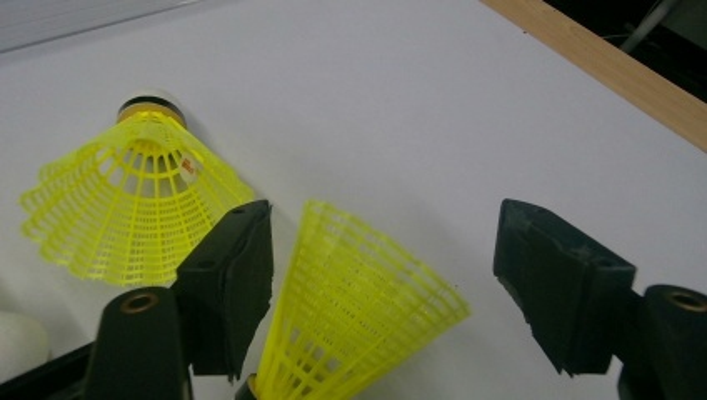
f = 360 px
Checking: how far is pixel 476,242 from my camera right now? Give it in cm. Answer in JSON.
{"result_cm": 17.0}

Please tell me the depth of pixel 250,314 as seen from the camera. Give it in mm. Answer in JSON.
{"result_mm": 79}

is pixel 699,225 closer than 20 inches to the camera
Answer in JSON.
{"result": true}

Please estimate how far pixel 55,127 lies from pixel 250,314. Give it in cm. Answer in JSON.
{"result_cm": 15.3}

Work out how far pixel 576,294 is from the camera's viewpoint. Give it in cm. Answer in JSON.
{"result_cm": 7.0}

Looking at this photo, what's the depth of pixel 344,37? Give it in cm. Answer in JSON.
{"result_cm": 22.8}

